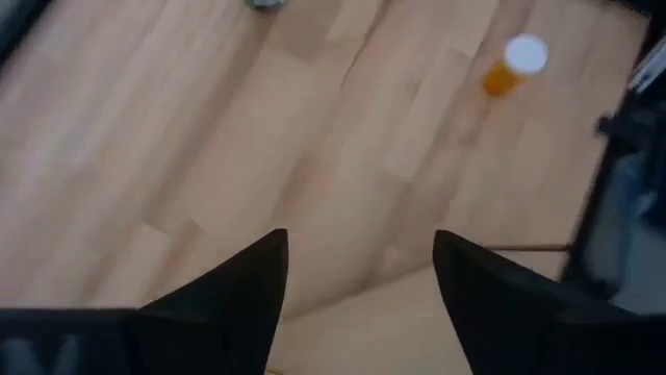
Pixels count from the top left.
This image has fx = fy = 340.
Which way is the white-capped orange bottle at (523, 60) from the fingertips, left or right, and how far in centimetres? Format: JSON Positive means right.
=> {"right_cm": 19.6}
How far must you still advance to be level with the white-capped orange bottle at (523, 60) in centimetres? Format: JSON
=> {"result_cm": 29.8}
How far up or down in the gripper frame must the TCP shift to be aligned with the white-capped orange bottle at (523, 60) in centimetres? Format: JSON Count down as positive.
=> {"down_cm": -6.4}
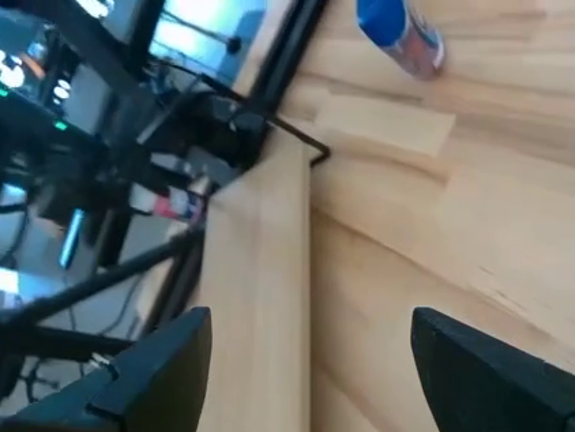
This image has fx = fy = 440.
Which way is the blue-capped bottle from the fingertips, left or right, and how far in centimetres? Format: JSON Positive means right.
=> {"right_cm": 9.6}
How far must you still advance to be level with the blue-capped bottle in centimetres? Format: JSON
=> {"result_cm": 33.4}
How far up or down in the gripper frame must the TCP shift to be aligned with the blue-capped bottle in centimetres? Format: JSON Use signs: + is down.
=> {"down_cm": -10.0}
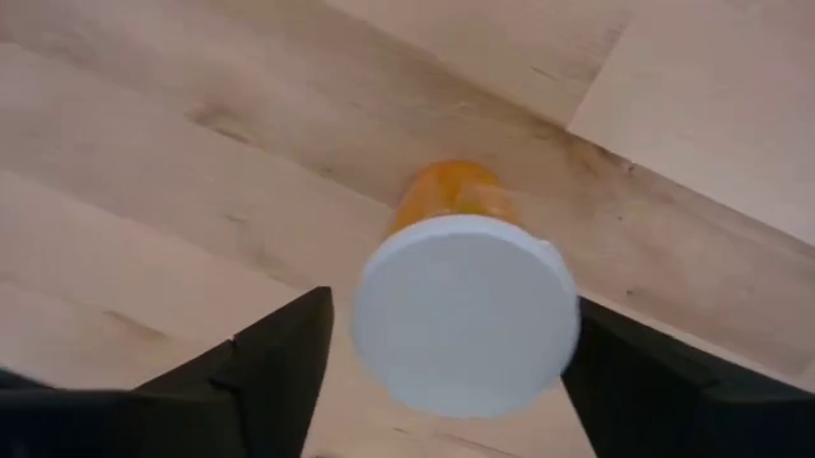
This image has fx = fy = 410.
Which way is the round white cap from the fingertips, left or right, and how far in centimetres? Format: JSON Use signs: + is right.
=> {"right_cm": 0.1}
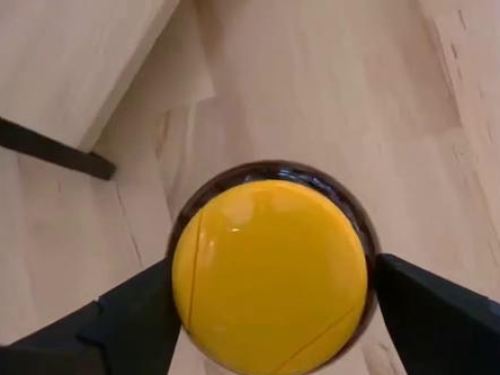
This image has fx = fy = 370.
Which way is the yellow cap from the fingertips, left or right, and how far in centimetres? Format: JSON Use signs: + is right.
=> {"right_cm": -0.6}
